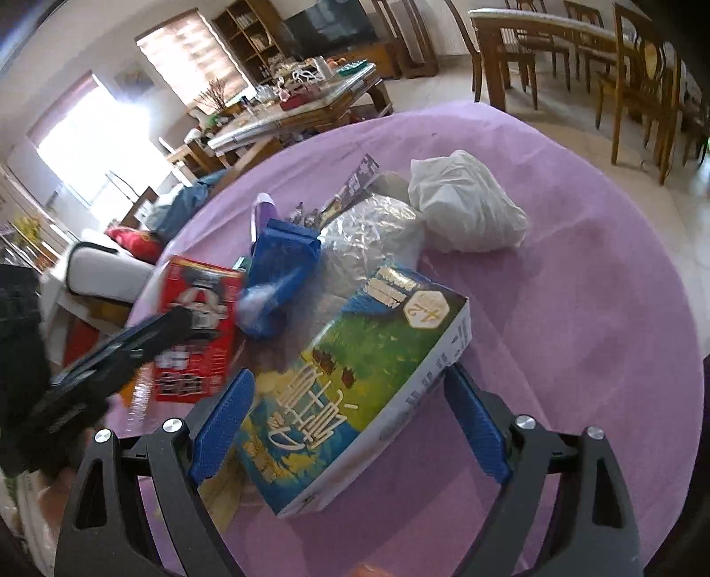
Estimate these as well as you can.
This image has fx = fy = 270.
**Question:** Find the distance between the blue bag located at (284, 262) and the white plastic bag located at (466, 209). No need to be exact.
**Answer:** Roughly 4 in.

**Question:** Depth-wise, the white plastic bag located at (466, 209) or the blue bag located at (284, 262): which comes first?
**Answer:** The white plastic bag.

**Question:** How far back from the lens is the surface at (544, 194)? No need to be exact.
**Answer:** Roughly 5 in.

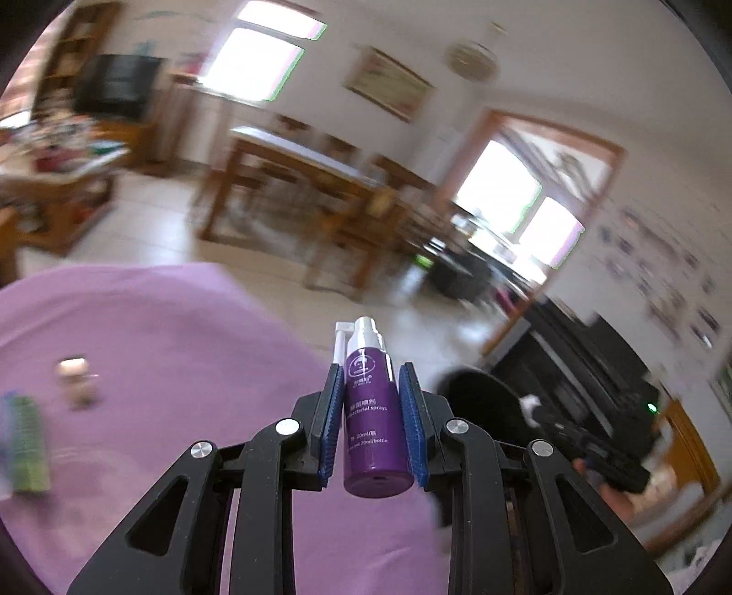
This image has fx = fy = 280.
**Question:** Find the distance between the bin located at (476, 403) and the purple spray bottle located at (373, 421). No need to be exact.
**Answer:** Roughly 19 in.

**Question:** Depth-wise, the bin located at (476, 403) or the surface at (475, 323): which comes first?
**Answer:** The bin located at (476, 403).

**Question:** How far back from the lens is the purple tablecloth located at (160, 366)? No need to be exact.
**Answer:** Roughly 8 in.

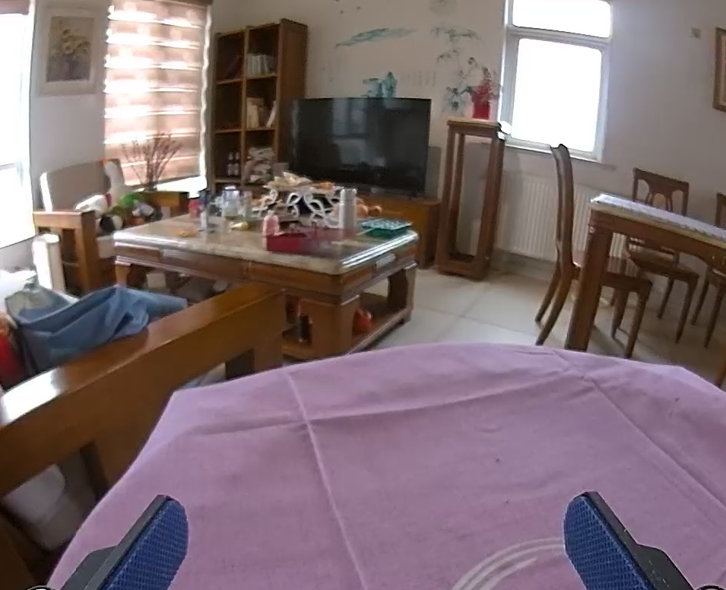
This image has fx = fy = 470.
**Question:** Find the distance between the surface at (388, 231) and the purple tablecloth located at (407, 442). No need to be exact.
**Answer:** Roughly 73 in.

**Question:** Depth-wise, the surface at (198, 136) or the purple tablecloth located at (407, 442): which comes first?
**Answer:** The purple tablecloth located at (407, 442).

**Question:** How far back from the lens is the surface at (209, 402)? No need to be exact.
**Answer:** Roughly 12 in.

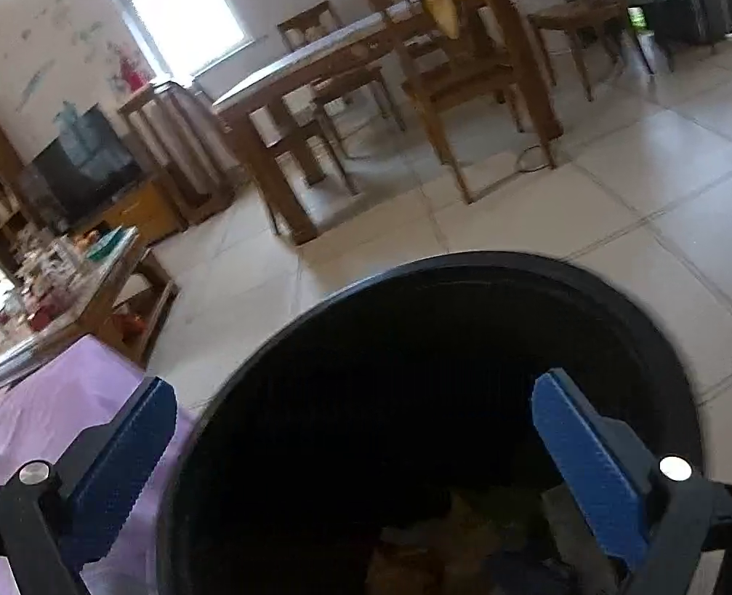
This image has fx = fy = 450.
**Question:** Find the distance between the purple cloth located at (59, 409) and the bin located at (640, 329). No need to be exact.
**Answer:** Roughly 18 in.

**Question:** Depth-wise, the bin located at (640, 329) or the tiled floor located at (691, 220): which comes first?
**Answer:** The bin.

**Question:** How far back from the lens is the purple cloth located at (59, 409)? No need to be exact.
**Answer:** Roughly 14 in.

